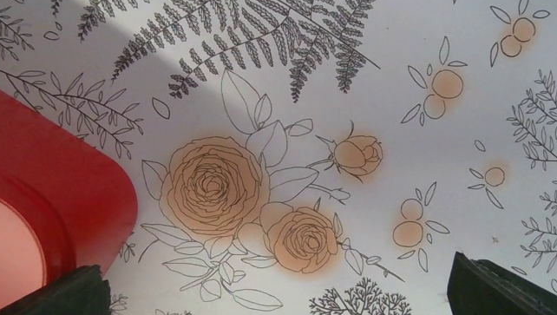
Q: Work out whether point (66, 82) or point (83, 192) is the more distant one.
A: point (66, 82)
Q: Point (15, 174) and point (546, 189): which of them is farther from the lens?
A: point (546, 189)
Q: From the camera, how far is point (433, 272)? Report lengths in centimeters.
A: 15
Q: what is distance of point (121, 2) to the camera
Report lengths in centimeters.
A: 13
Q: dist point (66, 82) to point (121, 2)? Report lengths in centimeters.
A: 4
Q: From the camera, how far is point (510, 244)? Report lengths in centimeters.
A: 16
